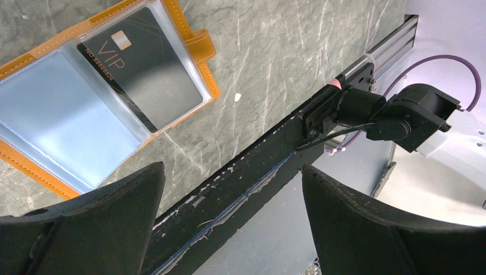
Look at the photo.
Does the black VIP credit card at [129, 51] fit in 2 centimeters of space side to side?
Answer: no
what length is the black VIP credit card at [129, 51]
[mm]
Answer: about 86 millimeters
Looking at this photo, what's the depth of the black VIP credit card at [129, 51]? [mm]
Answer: about 174 millimeters
